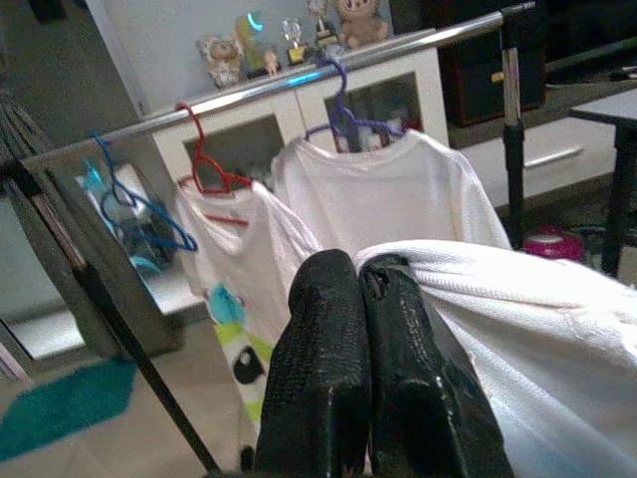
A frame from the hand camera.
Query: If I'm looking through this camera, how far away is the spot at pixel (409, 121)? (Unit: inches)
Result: 39.4 inches
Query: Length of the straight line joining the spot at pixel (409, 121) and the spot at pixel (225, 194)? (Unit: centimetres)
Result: 60.2 centimetres
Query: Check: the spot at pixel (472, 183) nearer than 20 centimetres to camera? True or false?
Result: false
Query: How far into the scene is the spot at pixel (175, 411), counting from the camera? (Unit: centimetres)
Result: 72.2 centimetres
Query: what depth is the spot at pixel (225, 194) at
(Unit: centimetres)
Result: 57.0 centimetres
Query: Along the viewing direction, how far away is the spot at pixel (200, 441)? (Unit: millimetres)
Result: 764 millimetres
